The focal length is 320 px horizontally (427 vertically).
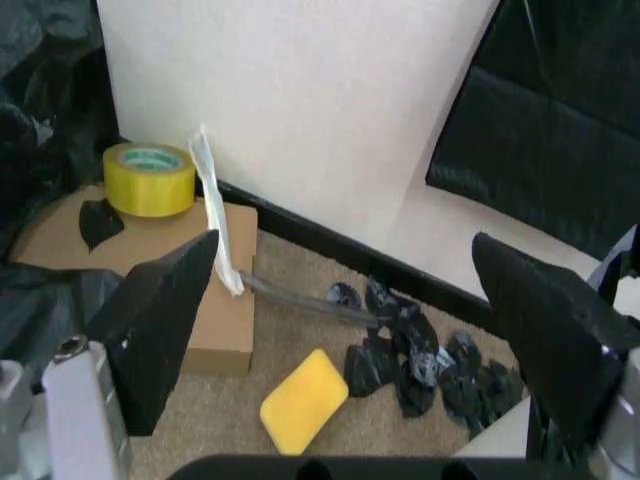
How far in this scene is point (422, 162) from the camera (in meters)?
0.442

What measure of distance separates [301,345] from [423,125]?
291 millimetres

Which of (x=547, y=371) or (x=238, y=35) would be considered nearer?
(x=547, y=371)

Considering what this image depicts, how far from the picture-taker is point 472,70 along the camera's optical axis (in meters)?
0.341

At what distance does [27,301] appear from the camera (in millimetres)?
328

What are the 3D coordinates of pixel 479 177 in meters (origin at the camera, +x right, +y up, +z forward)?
(0.199, 0.057, 0.400)

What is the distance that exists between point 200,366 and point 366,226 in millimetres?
288

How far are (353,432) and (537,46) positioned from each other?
41.0 cm

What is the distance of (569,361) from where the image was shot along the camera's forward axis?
3.24 inches

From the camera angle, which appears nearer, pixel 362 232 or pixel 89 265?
pixel 89 265

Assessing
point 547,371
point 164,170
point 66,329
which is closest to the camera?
point 547,371

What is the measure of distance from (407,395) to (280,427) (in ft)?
0.695

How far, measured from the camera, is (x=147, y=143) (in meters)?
0.487

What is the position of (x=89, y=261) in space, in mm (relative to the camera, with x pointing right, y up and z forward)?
(-281, -21, 397)

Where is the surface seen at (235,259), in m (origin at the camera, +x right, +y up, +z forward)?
(-0.116, -0.021, 0.458)

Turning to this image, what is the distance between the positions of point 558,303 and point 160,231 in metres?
0.452

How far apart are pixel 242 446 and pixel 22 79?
0.389 meters

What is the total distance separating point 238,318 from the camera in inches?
16.66

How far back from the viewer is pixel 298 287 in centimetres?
53.7

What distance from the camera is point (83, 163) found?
0.435 metres

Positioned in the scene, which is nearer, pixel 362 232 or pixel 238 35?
pixel 238 35

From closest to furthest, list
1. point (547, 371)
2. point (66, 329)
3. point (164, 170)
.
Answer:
point (547, 371), point (66, 329), point (164, 170)

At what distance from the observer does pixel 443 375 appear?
53.9cm
